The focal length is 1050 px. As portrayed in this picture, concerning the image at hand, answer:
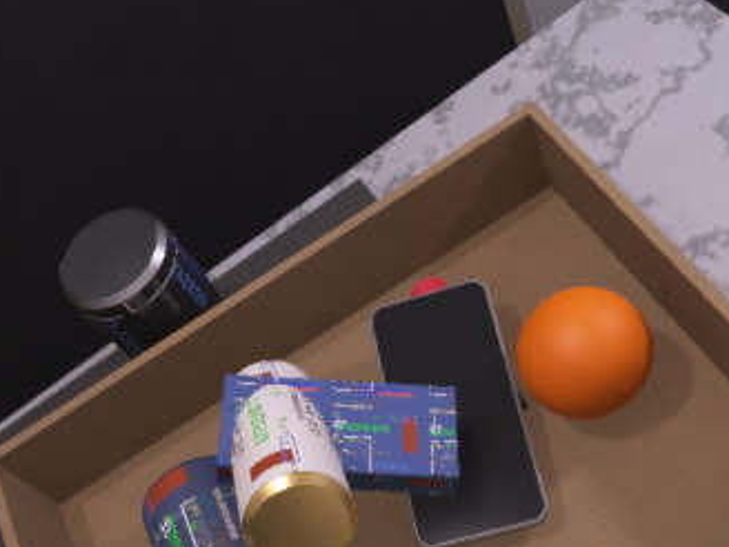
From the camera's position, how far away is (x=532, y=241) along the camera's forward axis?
2.216 ft

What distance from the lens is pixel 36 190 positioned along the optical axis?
0.97m

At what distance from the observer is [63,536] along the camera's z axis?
2.153 ft

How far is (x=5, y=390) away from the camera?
109.8 centimetres

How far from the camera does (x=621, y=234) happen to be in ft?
2.00

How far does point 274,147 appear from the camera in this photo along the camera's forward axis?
108.3 centimetres

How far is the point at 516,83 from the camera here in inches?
29.90

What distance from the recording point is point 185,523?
0.52 meters

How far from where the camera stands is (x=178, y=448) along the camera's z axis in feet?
2.22
